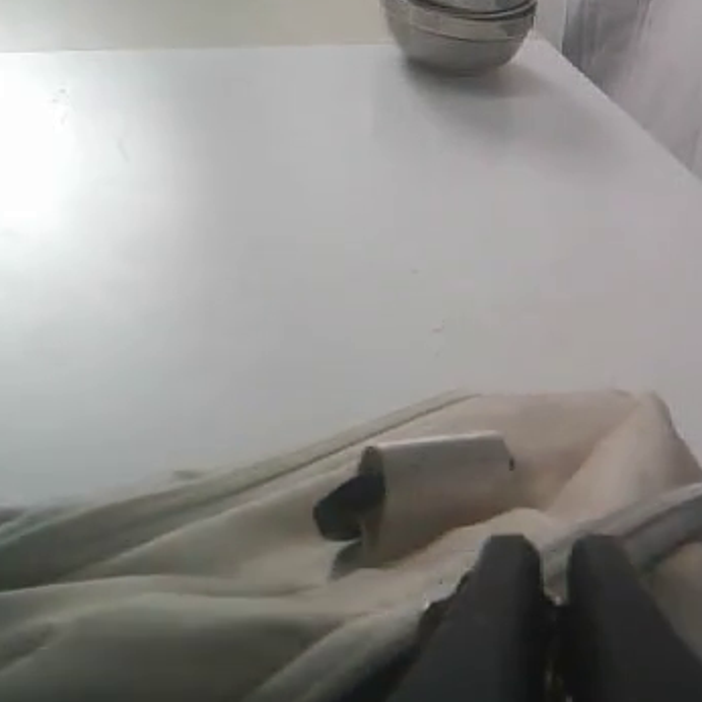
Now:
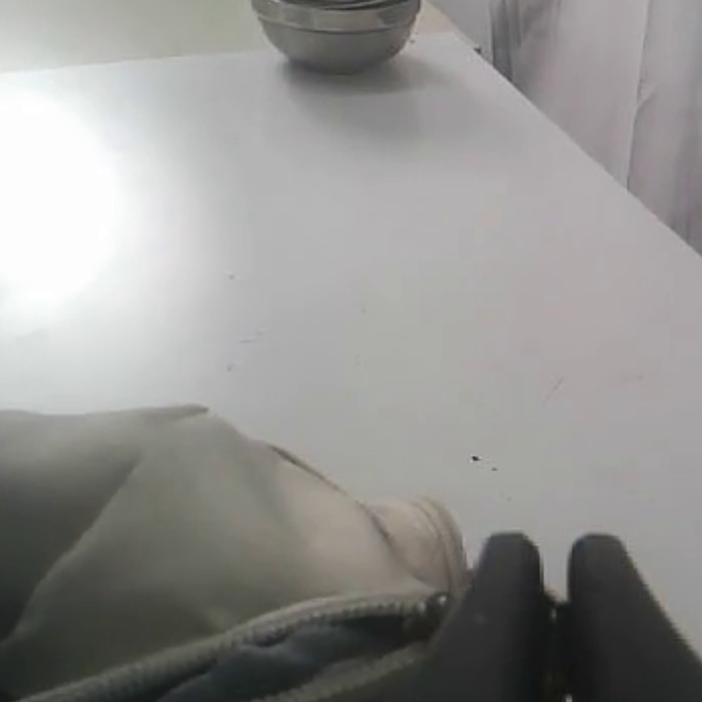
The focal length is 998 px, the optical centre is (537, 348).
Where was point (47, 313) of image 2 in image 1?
[257, 293]
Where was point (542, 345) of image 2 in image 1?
[690, 349]
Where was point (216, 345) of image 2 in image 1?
[413, 333]
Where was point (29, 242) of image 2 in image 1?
[219, 224]
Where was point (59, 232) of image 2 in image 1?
[243, 215]
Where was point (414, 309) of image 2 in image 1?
[574, 309]
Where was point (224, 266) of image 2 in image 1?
[398, 258]
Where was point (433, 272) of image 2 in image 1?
[580, 276]
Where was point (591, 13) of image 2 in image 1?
[683, 37]
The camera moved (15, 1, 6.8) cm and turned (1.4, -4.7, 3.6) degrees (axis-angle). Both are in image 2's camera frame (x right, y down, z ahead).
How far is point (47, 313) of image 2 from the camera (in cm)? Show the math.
Same point in image 1: (257, 293)
Lens distortion: small
Corrected for the turn = (257, 293) rotated by (-1.4, 4.7, -3.6) degrees = (342, 333)
Shift in x = 342 - 47 = 295 px
Pixels from centre = 342 - 537 = -195 px
Depth = (focal length * move right - pixels from centre * move ahead) / shift = (998 * 15 - (-195) * 6.8) / 295 = (14970 - (-1326)) / 295 = 16296 / 295 = 55.2 cm
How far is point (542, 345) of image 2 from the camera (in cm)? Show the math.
Same point in image 1: (690, 349)
Lens distortion: small
Corrected for the turn = (690, 349) rotated by (-1.4, 4.7, -3.6) degrees = (776, 361)
Shift in x = 776 - 542 = 234 px
Pixels from centre = 776 - 537 = 239 px
Depth = (focal length * move right - pixels from centre * move ahead) / shift = (998 * 15 - 239 * 6.8) / 234 = (14970 - 1625.2) / 234 = 13344.8 / 234 = 57.0 cm
